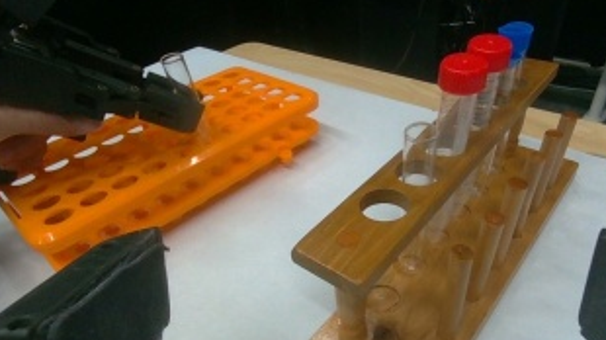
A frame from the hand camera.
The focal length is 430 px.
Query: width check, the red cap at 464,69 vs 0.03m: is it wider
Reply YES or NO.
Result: NO
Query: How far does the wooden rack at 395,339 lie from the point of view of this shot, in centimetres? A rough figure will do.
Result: roughly 22cm
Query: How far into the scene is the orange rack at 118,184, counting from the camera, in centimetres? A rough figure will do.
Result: roughly 29cm
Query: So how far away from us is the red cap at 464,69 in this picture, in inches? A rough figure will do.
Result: roughly 7in
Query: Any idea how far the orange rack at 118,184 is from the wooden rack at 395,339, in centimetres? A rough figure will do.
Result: roughly 21cm
